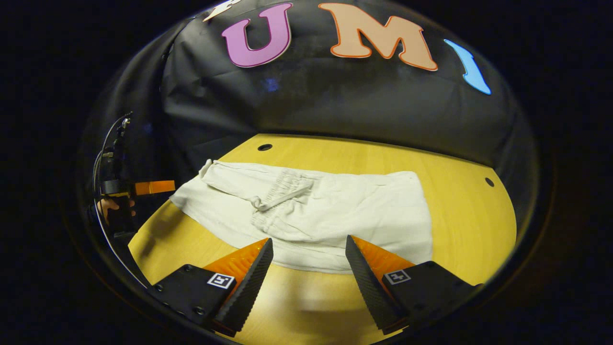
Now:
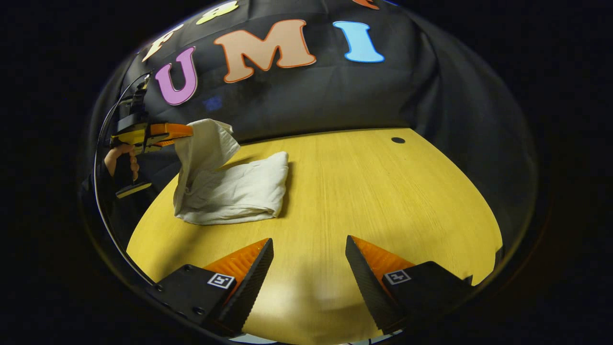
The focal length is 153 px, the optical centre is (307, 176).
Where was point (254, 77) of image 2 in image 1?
[368, 61]
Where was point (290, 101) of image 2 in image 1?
[408, 104]
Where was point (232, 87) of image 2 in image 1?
[333, 64]
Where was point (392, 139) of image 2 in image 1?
[485, 179]
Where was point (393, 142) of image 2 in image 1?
[486, 183]
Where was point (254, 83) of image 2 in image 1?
[369, 67]
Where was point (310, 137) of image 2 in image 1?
[417, 153]
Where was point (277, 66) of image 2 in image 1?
[398, 59]
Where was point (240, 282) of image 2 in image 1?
on the gripper
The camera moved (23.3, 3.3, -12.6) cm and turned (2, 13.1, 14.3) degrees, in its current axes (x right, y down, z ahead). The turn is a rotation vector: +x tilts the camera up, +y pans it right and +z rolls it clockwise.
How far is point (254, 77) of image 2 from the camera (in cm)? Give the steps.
Match in image 1: (368, 61)
Lens distortion: too large to triangulate
Depth ≈ 47.6 cm
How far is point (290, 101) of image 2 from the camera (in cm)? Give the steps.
Match in image 1: (408, 104)
Lens distortion: too large to triangulate
Depth ≈ 55.6 cm
